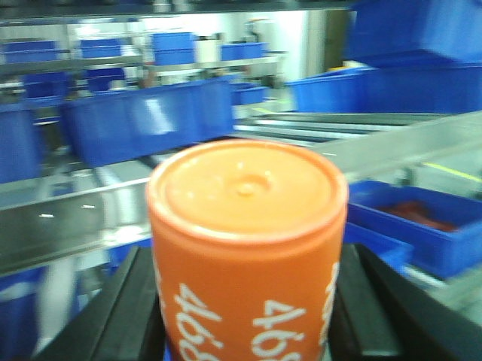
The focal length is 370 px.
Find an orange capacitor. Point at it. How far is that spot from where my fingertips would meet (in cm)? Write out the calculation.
Where the fingertips would meet: at (241, 260), depth ≈ 12.0 cm
Orange capacitor: at (249, 249), depth ≈ 7.0 cm
Forward = object depth - fingertip depth = 7.0 - 12.0 = -5.0 cm
Right of the fingertips ≈ 0.1 cm
Down from the fingertips ≈ -1.5 cm
Total distance = √(forward² + right² + down²) = √((-5.0)² + 0.1² + (-1.5)²) = 5.2 cm
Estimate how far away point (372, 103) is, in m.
1.390
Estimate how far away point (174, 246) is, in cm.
7.4
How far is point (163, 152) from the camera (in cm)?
105.1
